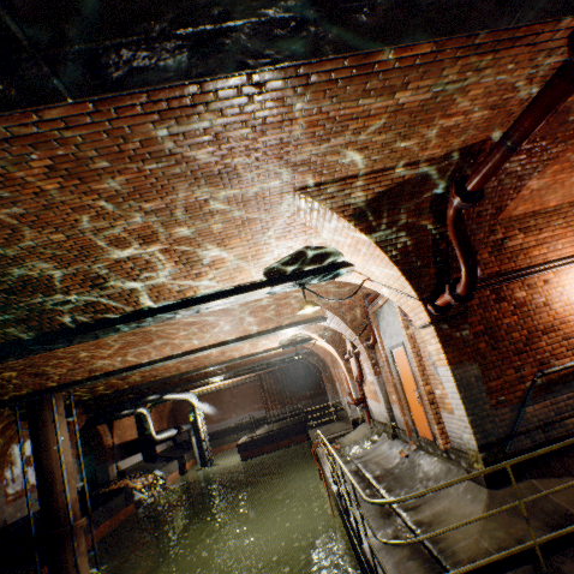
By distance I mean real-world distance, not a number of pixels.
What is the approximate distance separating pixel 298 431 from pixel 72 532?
17161mm

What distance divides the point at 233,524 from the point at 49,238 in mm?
26972

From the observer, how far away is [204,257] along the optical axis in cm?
553

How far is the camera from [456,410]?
19.3 feet

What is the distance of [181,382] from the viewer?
807 inches

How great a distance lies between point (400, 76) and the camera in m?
2.86

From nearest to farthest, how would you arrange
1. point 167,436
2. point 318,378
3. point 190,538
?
point 190,538, point 167,436, point 318,378

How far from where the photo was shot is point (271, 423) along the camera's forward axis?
27.3 meters

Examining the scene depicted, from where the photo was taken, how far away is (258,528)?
77.0 ft

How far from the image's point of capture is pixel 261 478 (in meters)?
26.4

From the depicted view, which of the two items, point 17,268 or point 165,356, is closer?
point 17,268

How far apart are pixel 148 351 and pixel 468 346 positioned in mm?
8097

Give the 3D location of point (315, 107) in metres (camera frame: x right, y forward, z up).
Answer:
(0.23, 3.06, 1.39)

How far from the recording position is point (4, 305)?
540cm

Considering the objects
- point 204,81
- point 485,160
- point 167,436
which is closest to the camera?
point 204,81

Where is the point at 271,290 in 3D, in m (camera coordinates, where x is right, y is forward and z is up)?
(-0.24, 6.65, -0.06)

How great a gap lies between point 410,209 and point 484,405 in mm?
3246

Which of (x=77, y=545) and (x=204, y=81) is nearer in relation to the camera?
(x=204, y=81)

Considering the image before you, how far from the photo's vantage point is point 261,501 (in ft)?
85.3

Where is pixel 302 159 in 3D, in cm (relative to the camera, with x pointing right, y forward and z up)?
(17, 395, 128)

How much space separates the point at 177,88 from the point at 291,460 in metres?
27.7

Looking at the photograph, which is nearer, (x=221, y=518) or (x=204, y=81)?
(x=204, y=81)

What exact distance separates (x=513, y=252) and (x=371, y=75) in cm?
512
